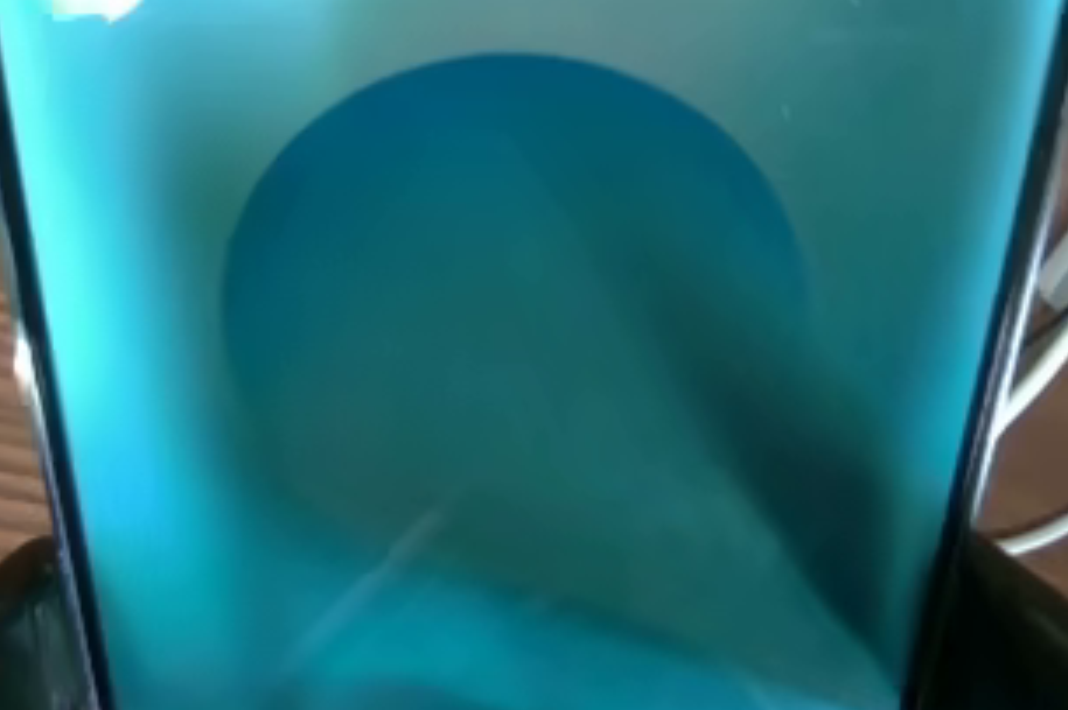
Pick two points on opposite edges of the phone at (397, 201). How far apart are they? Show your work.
True size ≈ 7.1 cm
Opposite edges: (1, 201), (1045, 201)
Size in the image = 1045 - 1 = 1044 px
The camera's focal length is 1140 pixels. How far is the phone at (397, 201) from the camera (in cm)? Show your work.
Distance from the camera = focal length * true size / size in the image = 1140 * 7.1 / 1044 = 7.8 cm
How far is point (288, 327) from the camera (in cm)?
8.1
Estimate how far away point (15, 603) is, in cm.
7.9
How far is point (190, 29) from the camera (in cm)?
7.3
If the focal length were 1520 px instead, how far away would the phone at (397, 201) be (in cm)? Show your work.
Distance from the camera = focal length * true size / size in the image = 1520 * 7.1 / 1044 = 10.3 cm
